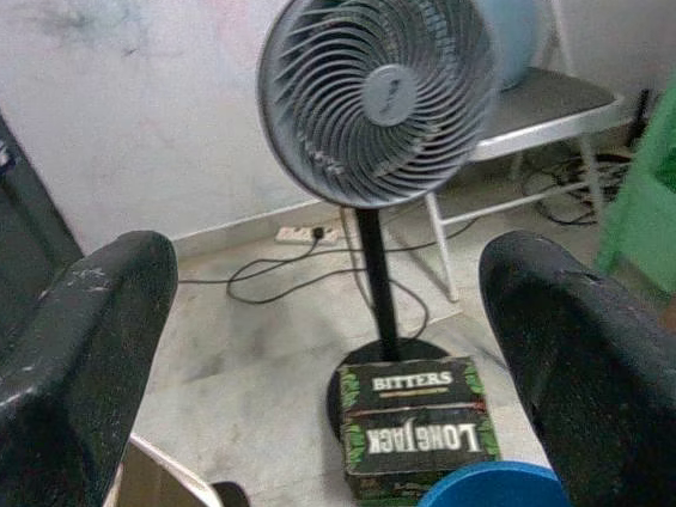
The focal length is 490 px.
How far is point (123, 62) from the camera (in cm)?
116.0
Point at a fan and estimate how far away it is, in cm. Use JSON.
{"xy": [379, 71], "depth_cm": 49.7}
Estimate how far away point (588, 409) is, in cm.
6.6
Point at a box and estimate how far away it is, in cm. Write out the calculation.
Position in the image: (416, 423)
Edges: (341, 437), (491, 426)
Span in the image = sqrt((491 - 341)^2 + (437 - 426)^2) = 150 px
Actual span: about 22.8 cm
Distance from the camera = focal length * actual span / span in the image = 490 * 22.8 / 150 = 74.5 cm
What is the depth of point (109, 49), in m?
1.140
